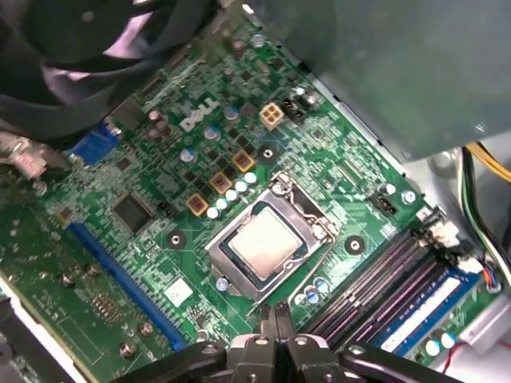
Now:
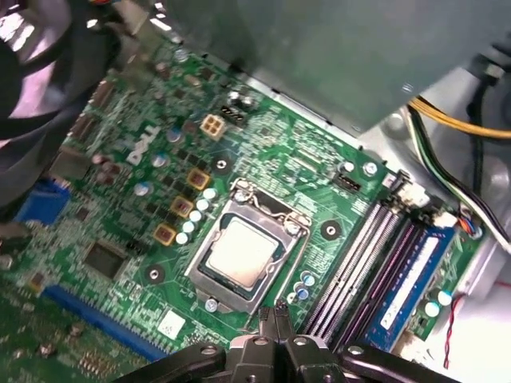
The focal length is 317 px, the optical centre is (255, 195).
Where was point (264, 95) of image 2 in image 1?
[326, 99]
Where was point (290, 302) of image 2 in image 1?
[297, 303]
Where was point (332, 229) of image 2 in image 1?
[356, 244]
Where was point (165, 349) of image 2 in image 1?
[166, 313]
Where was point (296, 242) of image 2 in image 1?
[319, 247]
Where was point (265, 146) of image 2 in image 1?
[314, 148]
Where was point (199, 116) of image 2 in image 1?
[260, 102]
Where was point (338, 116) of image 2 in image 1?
[391, 138]
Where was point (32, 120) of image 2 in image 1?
[118, 60]
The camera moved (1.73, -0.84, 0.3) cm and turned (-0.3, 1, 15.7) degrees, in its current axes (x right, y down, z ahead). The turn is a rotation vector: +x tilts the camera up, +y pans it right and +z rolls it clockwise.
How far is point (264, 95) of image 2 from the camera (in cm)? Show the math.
Match in image 1: (326, 99)
Lens distortion: small
Without the rotation = (326, 99) rotated by (0.3, -1, -15.7) degrees = (292, 83)
Disparity in x = 292 - 264 = 28 px
Pixels from centre = 292 - 255 = 37 px
Depth = (focal length * move right - pixels from centre * move ahead) / disparity = (317 * 1.73 - 37 * 0.3) / 28 = (548.41 - 11.1) / 28 = 537.31 / 28 = 19.2 cm
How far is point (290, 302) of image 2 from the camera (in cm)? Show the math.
Match in image 1: (297, 303)
Lens distortion: small
Without the rotation = (297, 303) rotated by (0.3, -1, -15.7) degrees = (319, 286)
Disparity in x = 319 - 290 = 29 px
Pixels from centre = 319 - 255 = 64 px
Depth = (focal length * move right - pixels from centre * move ahead) / disparity = (317 * 1.73 - 64 * 0.3) / 29 = (548.41 - 19.2) / 29 = 529.21 / 29 = 18.2 cm
